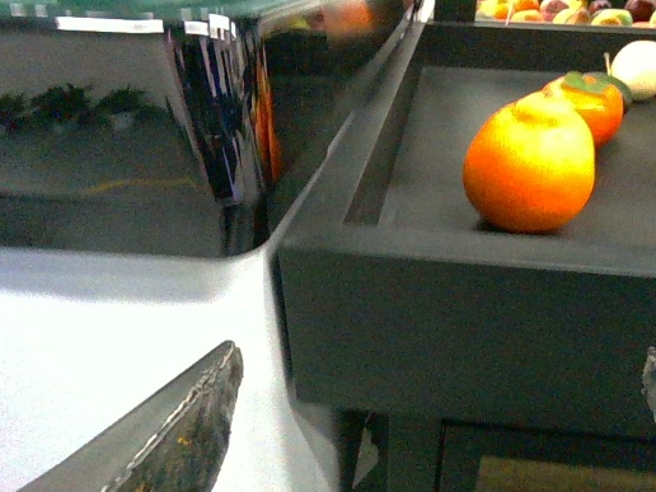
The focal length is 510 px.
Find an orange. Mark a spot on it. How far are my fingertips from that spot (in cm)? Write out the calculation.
Where the fingertips would meet: at (441, 362), depth: about 10.2 cm
Orange: at (529, 167), depth: about 30.2 cm
Ahead = object depth - fingertip depth = 30.2 - 10.2 = 20.0 cm
Right of the fingertips: about 7.0 cm
Down from the fingertips: about -7.4 cm
Total distance = sqrt(ahead^2 + right^2 + down^2) = sqrt(20.0^2 + 7.0^2 + (-7.4)^2) = 22.4 cm
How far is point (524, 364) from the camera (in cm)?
21.9
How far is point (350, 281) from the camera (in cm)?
21.1
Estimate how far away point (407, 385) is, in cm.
23.3
